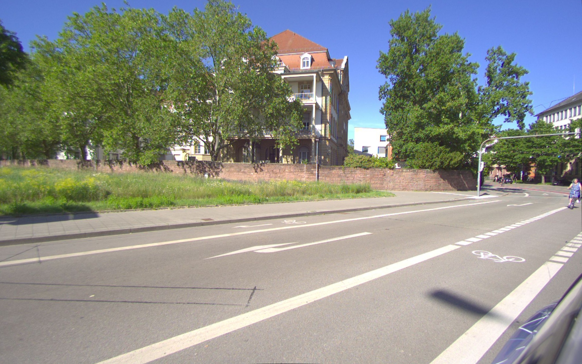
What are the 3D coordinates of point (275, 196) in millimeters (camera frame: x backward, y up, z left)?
(-15454, -902, 616)

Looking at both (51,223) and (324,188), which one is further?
(324,188)

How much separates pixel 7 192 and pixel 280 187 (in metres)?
11.9

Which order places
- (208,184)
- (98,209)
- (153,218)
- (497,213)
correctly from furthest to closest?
1. (208,184)
2. (497,213)
3. (98,209)
4. (153,218)

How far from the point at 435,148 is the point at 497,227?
24894mm

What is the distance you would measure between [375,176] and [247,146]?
1955 cm

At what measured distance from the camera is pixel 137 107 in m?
28.9

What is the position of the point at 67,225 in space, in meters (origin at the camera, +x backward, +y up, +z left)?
(-7.92, -1.20, 5.79)

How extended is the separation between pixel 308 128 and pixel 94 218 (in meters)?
33.4

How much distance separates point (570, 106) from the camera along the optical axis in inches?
2938

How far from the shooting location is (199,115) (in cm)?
3265

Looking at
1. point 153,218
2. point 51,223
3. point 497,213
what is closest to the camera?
point 51,223

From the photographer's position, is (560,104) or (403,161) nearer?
(403,161)

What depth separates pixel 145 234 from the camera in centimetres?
785

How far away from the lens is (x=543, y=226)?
32.5 feet

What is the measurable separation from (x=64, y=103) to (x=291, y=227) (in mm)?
32731

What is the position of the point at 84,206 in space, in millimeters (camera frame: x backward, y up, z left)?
(-10109, -911, 6798)

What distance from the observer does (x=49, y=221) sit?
27.1 feet

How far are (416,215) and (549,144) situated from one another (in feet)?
276

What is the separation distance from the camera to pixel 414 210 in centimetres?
1423

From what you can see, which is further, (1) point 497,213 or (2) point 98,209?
(1) point 497,213

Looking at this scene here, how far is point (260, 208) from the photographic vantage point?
41.0 feet

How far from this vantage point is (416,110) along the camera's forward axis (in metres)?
38.8
